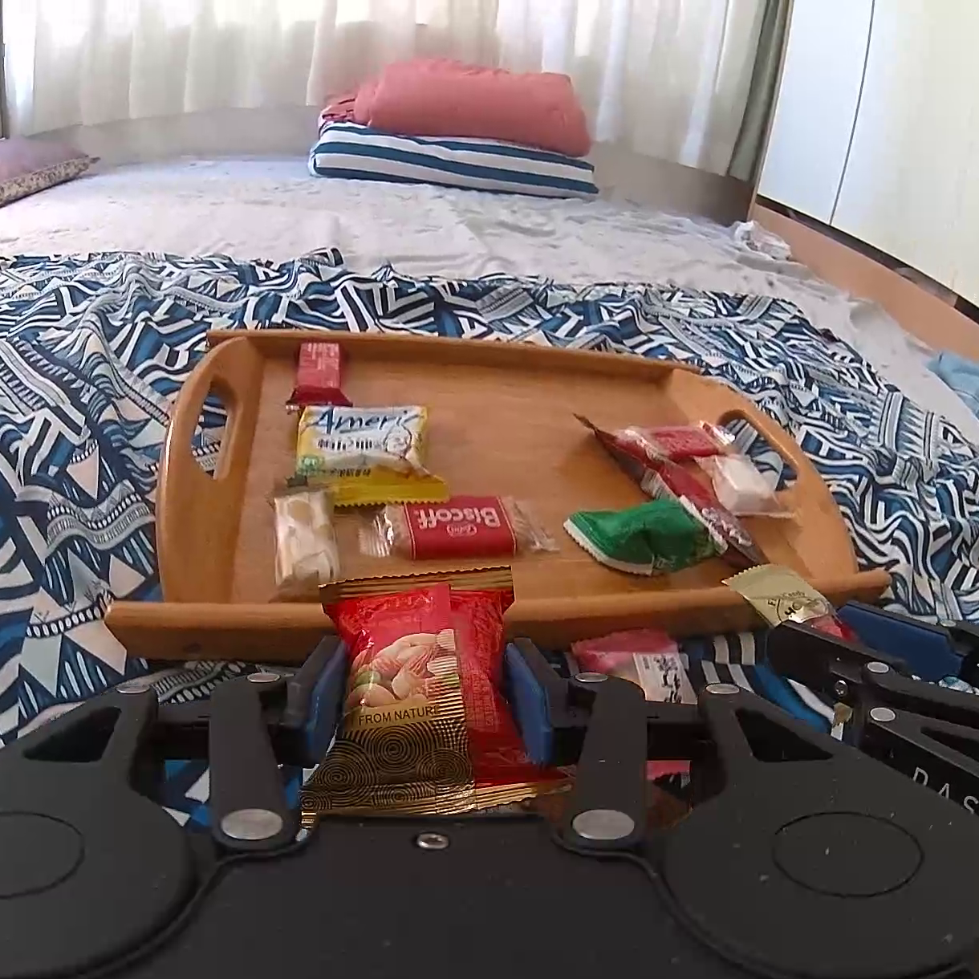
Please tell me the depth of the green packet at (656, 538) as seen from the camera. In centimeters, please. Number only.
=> 25.8
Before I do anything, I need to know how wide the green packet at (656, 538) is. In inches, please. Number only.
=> 1.3
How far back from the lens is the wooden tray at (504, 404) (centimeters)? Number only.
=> 38.0
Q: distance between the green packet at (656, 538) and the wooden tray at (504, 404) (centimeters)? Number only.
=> 15.6
